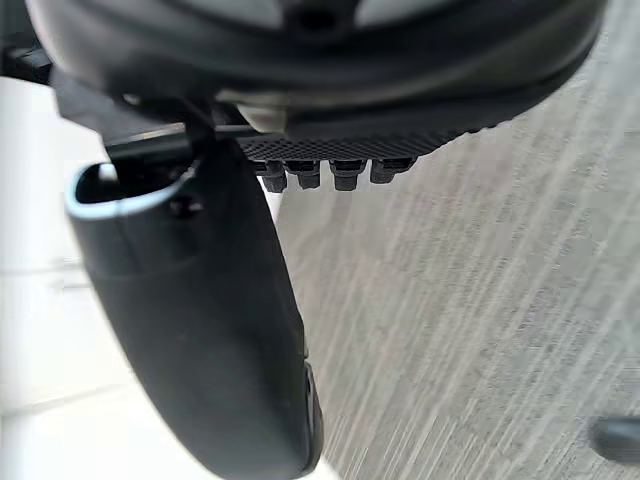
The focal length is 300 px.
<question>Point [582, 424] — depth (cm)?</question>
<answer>51.5 centimeters</answer>
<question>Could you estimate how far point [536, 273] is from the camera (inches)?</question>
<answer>22.2 inches</answer>
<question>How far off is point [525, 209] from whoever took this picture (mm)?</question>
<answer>574 millimeters</answer>
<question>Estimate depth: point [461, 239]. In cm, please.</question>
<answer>65.6 centimeters</answer>
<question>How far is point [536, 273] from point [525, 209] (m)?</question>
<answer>0.122 meters</answer>
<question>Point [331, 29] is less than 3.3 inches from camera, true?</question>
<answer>yes</answer>
